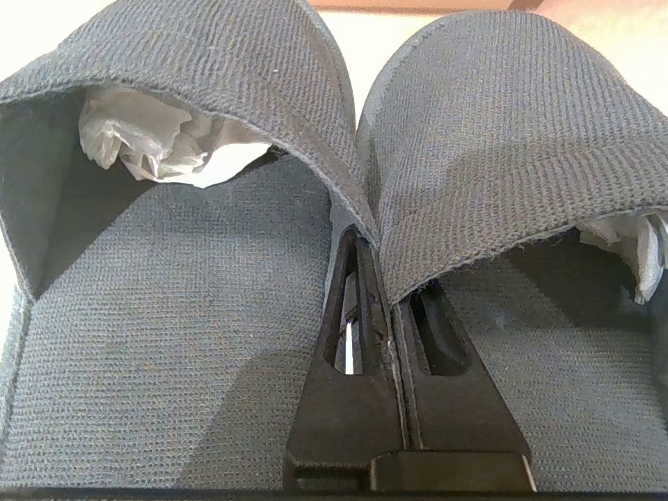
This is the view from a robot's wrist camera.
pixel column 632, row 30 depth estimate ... 528 mm
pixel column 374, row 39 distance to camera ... 547 mm
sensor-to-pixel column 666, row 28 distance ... 526 mm
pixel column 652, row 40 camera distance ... 528 mm
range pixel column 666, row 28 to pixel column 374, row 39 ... 350 mm
